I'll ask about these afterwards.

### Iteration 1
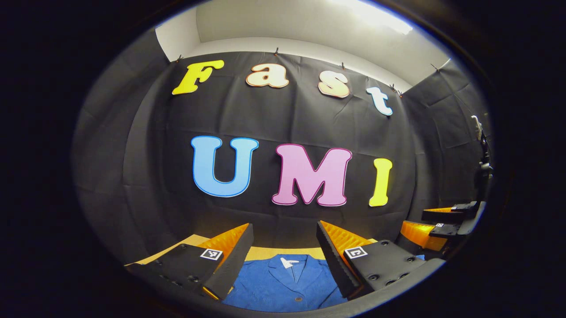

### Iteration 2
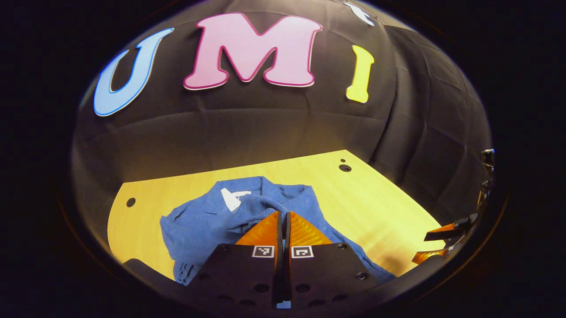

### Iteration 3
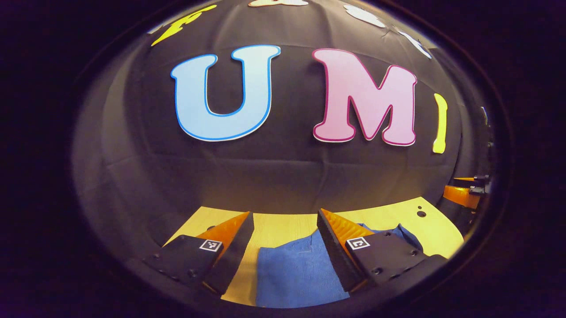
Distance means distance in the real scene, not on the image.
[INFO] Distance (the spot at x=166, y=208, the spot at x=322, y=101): 84 centimetres
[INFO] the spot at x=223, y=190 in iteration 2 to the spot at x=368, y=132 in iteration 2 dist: 70 centimetres
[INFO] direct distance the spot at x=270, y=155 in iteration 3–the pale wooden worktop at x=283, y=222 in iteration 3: 28 centimetres
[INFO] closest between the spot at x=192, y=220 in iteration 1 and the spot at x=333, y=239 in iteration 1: the spot at x=333, y=239 in iteration 1
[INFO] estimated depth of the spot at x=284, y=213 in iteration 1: 63 centimetres
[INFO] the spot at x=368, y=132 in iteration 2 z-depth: 61 centimetres
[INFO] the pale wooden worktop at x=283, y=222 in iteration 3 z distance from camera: 47 centimetres
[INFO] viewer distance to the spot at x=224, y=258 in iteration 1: 6 centimetres
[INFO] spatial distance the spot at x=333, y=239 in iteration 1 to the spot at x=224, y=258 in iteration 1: 8 centimetres
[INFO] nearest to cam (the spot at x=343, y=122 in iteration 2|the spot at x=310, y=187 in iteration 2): the spot at x=310, y=187 in iteration 2
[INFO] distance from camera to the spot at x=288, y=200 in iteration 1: 62 centimetres
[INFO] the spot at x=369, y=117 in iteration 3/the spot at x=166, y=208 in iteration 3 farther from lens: the spot at x=166, y=208 in iteration 3
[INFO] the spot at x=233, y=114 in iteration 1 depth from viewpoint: 62 centimetres
